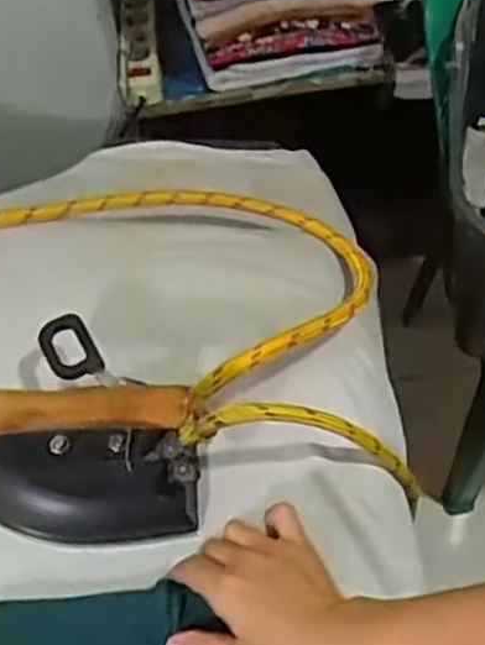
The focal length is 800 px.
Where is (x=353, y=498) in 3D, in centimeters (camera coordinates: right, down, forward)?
(8.8, 14.0, 63.1)

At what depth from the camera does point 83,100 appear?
1102 mm

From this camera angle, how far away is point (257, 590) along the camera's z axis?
0.521 meters

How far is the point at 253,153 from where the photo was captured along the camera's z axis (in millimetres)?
913

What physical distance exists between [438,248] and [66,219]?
0.964 metres

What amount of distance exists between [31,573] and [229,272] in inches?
11.74

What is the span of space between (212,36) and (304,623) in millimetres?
807

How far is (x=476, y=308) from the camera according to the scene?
94.3 cm

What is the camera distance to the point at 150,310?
70.8cm

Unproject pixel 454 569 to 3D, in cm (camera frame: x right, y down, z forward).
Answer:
(41.4, 48.1, 153.8)

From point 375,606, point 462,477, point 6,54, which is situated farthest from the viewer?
point 462,477

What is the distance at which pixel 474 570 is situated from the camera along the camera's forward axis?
1.534 meters

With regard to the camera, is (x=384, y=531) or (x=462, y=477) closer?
(x=384, y=531)

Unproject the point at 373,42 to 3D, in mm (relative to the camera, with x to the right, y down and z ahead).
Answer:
(183, -392, 1103)

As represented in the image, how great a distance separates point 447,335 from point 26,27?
98.4 centimetres

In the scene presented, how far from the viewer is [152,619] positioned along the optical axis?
22.80 inches

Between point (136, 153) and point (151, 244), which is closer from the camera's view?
point (151, 244)

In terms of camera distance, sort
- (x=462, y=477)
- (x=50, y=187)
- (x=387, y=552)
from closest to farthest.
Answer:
(x=387, y=552)
(x=50, y=187)
(x=462, y=477)

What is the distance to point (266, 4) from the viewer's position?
1031mm

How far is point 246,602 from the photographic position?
0.521m

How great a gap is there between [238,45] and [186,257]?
1.505 ft

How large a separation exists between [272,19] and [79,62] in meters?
0.259

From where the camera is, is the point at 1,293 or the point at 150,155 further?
the point at 150,155
